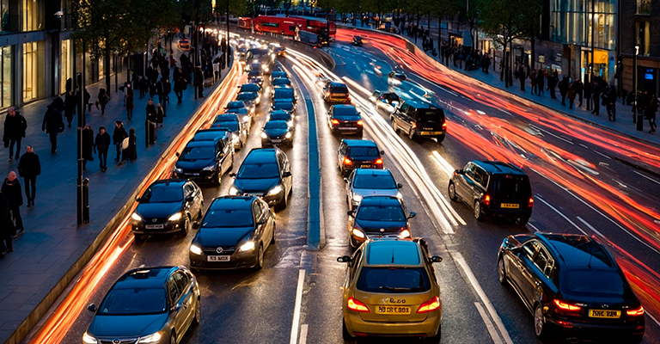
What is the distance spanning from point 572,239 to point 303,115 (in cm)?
3436

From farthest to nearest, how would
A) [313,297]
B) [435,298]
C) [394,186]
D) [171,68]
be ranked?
[171,68] → [394,186] → [313,297] → [435,298]

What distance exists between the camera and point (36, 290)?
1605cm

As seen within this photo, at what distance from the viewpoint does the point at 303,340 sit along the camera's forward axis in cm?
1381

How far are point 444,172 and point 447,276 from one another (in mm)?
13262

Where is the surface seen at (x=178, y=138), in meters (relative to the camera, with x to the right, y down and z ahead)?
(-6.90, -1.54, 36.44)

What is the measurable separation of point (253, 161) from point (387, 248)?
12.1m

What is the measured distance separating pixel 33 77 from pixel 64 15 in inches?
252

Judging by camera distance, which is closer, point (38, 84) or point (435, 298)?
point (435, 298)

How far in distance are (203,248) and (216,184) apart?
10065 mm

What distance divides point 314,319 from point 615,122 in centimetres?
3389

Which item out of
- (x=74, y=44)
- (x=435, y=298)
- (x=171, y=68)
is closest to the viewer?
(x=435, y=298)

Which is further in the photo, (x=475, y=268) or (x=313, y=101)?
(x=313, y=101)

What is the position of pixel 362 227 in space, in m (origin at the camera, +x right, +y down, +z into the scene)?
(0.77, 1.32, 19.16)

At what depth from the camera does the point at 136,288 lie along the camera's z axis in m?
13.3

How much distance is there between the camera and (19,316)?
48.0 feet

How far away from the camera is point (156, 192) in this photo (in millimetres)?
21922

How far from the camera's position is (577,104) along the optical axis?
53188 mm

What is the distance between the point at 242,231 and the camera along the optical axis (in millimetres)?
18203

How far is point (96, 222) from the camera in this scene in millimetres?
21484

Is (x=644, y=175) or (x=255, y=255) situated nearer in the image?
(x=255, y=255)

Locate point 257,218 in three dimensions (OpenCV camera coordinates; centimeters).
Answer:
(-173, 112, 1911)

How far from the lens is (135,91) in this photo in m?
55.5
